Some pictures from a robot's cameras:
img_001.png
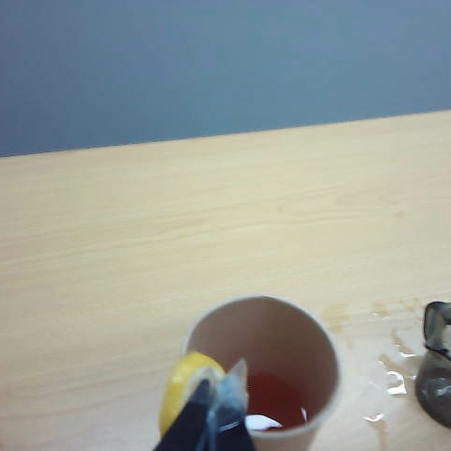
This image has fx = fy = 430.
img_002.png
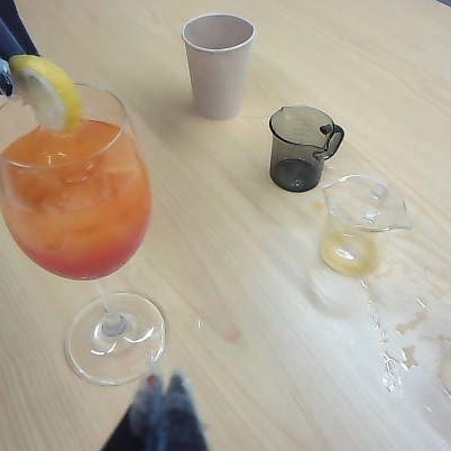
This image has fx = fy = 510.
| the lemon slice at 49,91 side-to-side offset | 0.074 metres left. |
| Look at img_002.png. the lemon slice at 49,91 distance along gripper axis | 0.171 metres. |
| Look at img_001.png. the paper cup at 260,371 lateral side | Right. |
